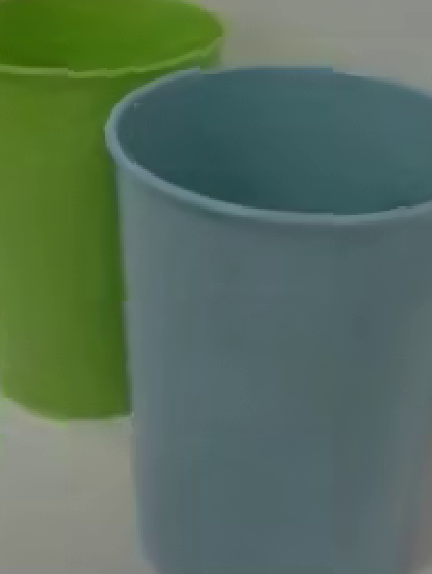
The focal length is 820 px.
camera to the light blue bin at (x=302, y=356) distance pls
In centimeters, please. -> 31 cm.
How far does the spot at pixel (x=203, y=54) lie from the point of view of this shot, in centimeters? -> I'd say 42 cm.
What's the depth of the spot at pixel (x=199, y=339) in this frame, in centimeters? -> About 32 cm from the camera.
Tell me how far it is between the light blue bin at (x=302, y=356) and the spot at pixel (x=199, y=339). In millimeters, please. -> Approximately 41 mm.
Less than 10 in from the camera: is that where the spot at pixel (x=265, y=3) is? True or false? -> False.
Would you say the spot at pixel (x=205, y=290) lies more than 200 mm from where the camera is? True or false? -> True.
